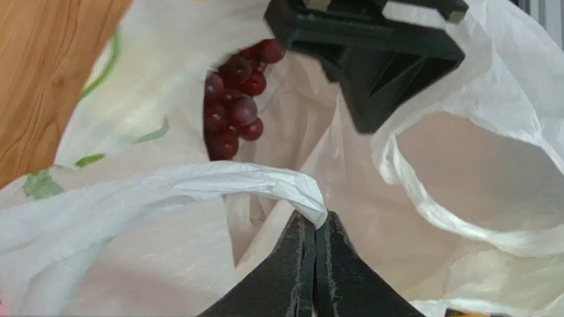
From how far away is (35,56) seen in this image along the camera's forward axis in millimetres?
401

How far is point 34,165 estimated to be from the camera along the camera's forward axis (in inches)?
14.82

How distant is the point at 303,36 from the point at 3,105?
263 mm

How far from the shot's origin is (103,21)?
0.424 metres

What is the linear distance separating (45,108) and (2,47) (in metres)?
0.055

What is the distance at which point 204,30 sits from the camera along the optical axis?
0.898 ft

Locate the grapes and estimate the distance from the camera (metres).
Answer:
(236, 110), 0.384 metres

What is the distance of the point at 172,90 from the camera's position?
0.898 feet

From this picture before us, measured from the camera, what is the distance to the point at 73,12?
1.379 ft

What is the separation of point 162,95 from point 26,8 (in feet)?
0.681

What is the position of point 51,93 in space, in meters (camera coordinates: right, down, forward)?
(-0.164, -0.047, 0.396)

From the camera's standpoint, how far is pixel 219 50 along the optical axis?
0.279m

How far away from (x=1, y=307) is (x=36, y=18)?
20.8 cm

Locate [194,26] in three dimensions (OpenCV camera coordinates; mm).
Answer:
(-43, -66, 271)

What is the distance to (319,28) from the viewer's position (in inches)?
8.36
